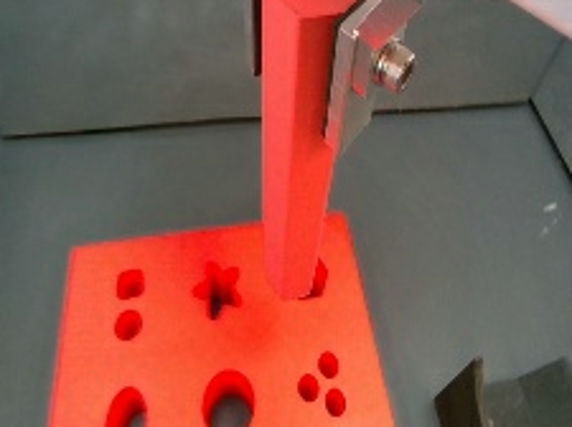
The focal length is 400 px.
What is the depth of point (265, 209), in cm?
18.9
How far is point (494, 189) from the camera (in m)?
0.44
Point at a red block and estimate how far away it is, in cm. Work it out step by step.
Location: (163, 329)
Opposite edges: (59, 352), (374, 352)
Size in the image = 374 - 59 = 315 px
Physical size ~ 22.7 cm
Depth = focal length * physical size / size in the image = 400 * 22.7 / 315 = 28.8 cm
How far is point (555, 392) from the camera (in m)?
0.32
